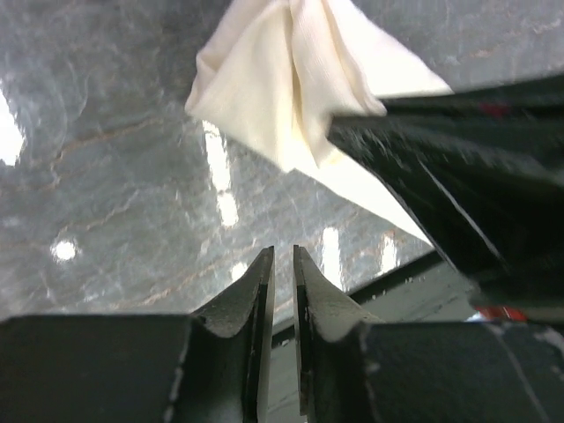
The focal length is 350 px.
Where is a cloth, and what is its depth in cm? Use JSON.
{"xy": [283, 63], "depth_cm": 14.1}
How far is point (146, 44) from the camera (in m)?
0.15
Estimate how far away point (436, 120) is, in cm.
10.8
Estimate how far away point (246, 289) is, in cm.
9.9
